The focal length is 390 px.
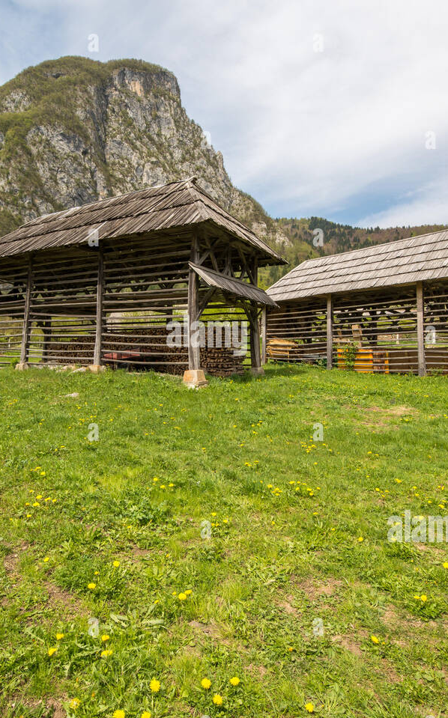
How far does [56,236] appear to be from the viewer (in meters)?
14.3

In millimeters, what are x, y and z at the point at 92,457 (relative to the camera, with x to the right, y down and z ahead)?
(-1837, 1365, 5362)

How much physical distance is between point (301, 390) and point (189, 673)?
9.51m

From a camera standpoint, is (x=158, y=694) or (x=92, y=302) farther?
(x=92, y=302)

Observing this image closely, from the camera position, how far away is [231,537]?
3.85m

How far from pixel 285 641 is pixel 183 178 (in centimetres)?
1382

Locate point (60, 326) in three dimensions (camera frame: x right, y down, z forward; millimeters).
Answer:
(-6242, -1246, 14735)

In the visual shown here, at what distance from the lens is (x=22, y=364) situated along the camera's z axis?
48.5ft

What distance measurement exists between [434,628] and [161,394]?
7277 mm

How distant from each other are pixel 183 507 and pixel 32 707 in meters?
2.34

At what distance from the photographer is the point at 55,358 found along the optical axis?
574 inches

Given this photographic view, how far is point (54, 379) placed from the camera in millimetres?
11465

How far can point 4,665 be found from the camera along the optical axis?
7.59ft

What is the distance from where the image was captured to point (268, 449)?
6390 mm

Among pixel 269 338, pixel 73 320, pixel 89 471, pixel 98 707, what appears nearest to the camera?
pixel 98 707

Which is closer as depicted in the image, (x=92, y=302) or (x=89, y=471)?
(x=89, y=471)

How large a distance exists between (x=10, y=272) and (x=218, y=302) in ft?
28.9

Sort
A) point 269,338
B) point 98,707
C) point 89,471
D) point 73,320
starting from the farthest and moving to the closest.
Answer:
point 269,338, point 73,320, point 89,471, point 98,707

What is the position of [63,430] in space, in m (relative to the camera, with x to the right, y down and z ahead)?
(-2.74, 1.21, 6.53)

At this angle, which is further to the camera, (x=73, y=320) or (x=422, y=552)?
(x=73, y=320)

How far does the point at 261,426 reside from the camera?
758cm

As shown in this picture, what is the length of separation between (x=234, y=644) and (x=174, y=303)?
33.8 feet

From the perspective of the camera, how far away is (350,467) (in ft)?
19.1
